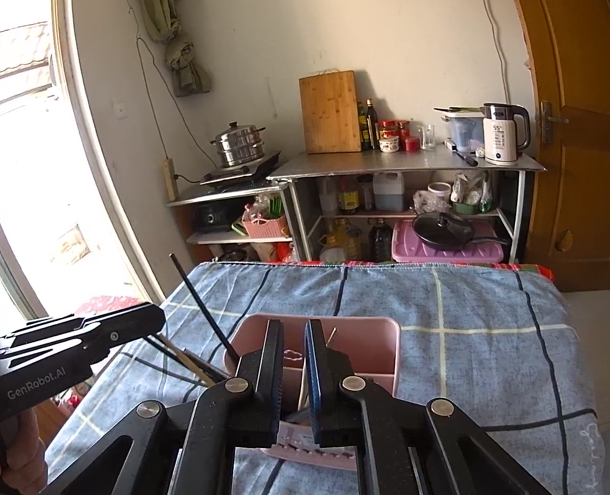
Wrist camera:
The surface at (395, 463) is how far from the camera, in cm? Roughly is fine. 5
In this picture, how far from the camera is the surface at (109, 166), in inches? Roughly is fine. 44
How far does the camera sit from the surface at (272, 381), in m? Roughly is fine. 0.08
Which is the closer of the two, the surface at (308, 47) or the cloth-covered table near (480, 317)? cloth-covered table near (480, 317)
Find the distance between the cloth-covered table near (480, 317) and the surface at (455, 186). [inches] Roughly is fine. 42
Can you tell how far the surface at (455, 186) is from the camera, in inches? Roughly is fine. 49
